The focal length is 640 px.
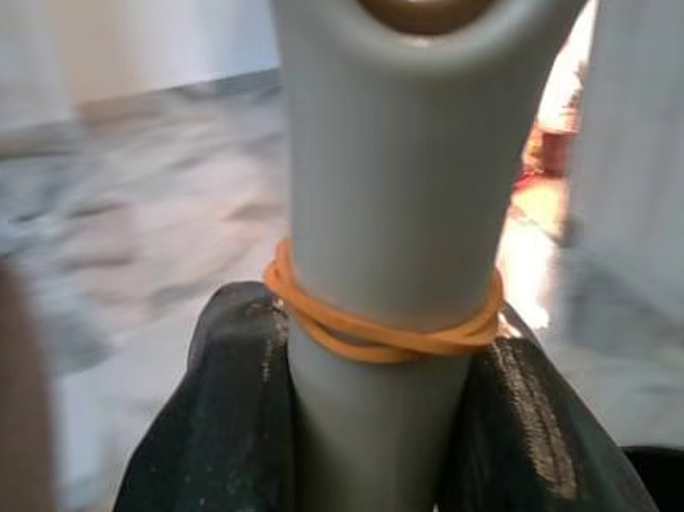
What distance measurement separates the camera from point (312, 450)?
2.80 inches

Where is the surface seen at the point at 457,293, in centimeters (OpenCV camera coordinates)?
(1.1, 0.4, 6.2)

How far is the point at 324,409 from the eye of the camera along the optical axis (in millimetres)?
68

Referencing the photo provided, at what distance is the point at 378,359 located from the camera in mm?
61

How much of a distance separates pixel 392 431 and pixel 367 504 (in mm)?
14

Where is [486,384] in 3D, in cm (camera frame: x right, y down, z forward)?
(1.6, 1.4, 7.2)

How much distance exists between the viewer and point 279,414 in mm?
65

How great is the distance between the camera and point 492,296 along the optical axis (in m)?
0.067

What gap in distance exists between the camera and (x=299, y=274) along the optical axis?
0.063 meters

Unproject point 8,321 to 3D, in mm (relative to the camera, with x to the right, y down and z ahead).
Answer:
(-441, 87, 820)

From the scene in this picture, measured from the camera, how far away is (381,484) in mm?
74

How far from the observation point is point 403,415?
6.7 centimetres

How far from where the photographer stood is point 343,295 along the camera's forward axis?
0.198 feet
